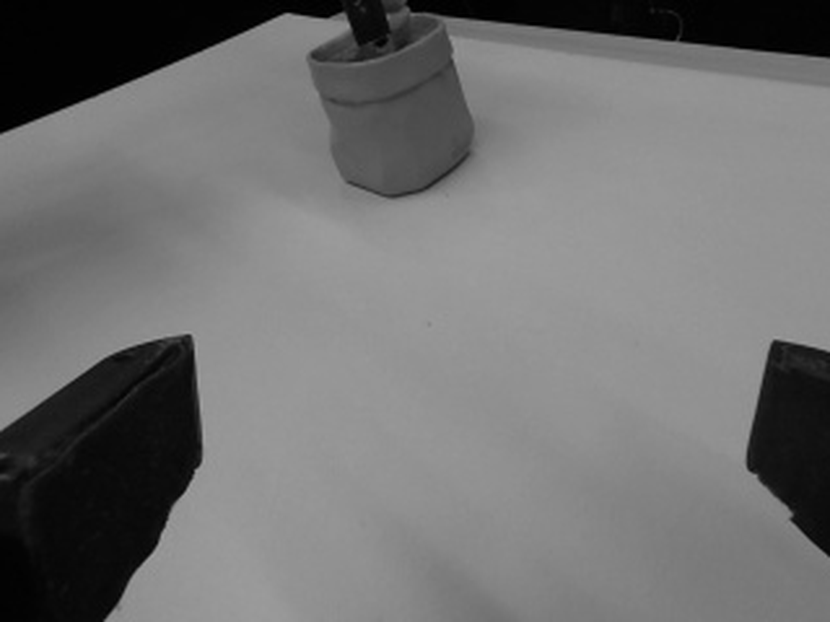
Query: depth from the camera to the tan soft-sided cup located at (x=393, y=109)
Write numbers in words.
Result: two hundred eighty-nine millimetres
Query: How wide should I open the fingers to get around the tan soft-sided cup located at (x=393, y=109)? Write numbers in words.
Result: seventy-five millimetres
